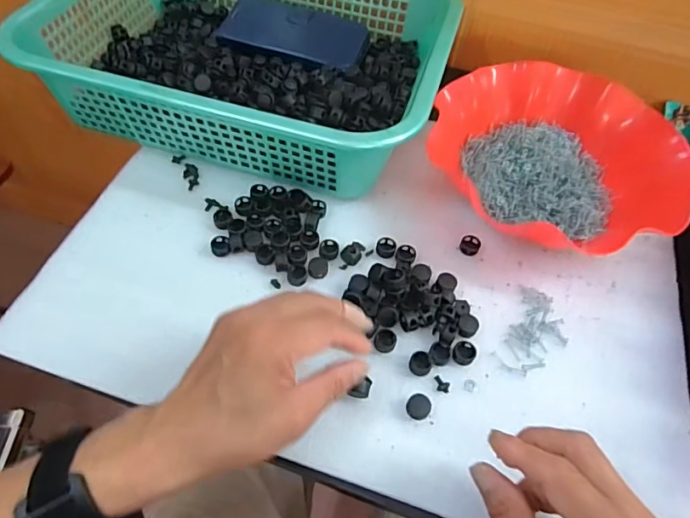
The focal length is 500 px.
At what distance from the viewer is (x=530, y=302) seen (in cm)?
42.9

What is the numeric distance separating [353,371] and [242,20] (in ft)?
1.42

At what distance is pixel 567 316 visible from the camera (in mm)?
423

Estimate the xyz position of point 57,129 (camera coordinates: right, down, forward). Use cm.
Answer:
(-64.1, -28.9, 109.4)

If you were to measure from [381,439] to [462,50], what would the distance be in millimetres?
474

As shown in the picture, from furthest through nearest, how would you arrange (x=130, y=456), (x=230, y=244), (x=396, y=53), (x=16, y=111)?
(x=16, y=111) > (x=396, y=53) > (x=230, y=244) > (x=130, y=456)

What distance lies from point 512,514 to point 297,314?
16.1 centimetres

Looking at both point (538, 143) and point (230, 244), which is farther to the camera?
point (538, 143)

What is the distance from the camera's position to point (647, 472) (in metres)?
0.36

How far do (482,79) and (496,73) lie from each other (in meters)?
0.02

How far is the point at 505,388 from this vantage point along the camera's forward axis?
15.22 inches

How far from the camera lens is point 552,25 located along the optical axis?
0.57 m

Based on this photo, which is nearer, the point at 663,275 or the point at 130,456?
the point at 130,456

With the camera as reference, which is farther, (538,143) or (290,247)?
(538,143)

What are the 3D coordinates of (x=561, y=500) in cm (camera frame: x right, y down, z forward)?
(11.0, 12.2, 26.1)

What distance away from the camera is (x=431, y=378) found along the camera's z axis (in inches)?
15.08

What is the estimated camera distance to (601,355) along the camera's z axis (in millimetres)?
408

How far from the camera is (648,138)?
491 mm

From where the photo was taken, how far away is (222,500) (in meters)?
0.47

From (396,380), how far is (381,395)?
16 mm

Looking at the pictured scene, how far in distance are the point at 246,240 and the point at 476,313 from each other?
20.4 centimetres

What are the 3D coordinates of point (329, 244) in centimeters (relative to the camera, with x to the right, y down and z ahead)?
(-1.4, -1.3, 44.0)

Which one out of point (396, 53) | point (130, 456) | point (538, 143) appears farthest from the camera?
point (396, 53)
